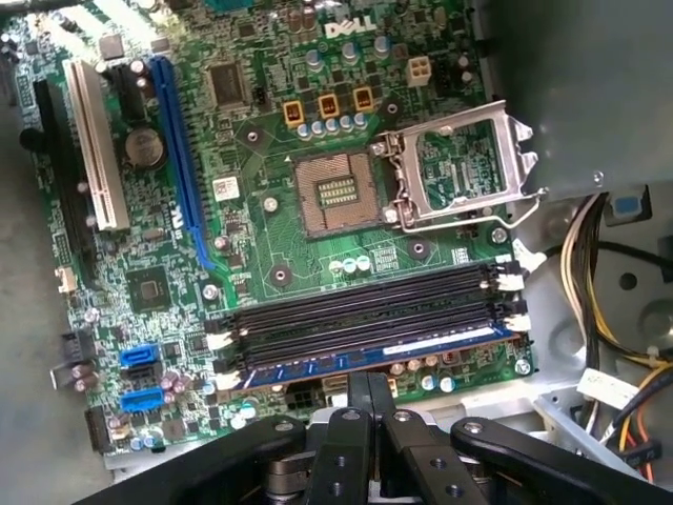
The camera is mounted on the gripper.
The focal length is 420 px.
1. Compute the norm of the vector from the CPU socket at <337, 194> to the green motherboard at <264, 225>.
They're about 4.2 cm apart.
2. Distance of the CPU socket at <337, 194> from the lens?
22.0 cm from the camera.
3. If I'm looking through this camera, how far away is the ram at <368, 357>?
20.3 cm.
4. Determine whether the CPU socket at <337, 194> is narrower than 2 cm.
no
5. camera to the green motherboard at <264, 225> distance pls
Somewhere near 22.2 cm.
